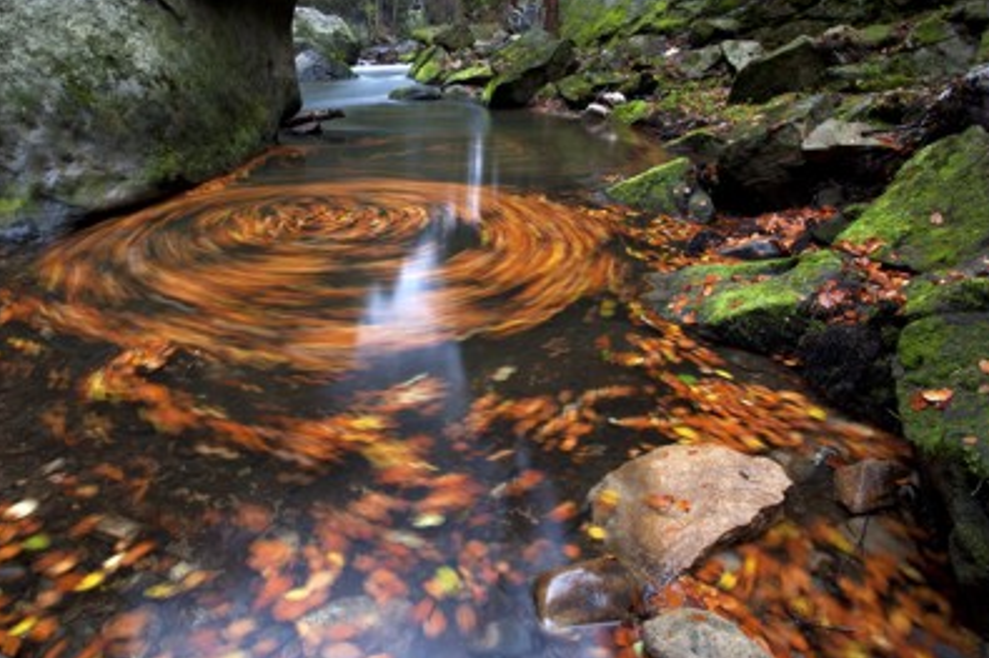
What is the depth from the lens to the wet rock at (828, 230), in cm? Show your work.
Edges: (842, 213), (815, 241)
Physical size across the line of sight ≈ 30.7 cm
Size in pixels = √((842 - 815)² + (241 - 213)²) = 39 px
Focal length ≈ 620 px
Distance from the camera = focal length × physical size / size in pixels = 620 × 30.7 / 39 = 488.1 cm
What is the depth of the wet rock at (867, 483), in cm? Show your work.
Edges: (833, 479), (910, 479)
Physical size across the line of sight ≈ 33.3 cm
Size in pixels = 910 - 833 = 77 px
Distance from the camera = focal length × physical size / size in pixels = 620 × 33.3 / 77 = 268.1 cm
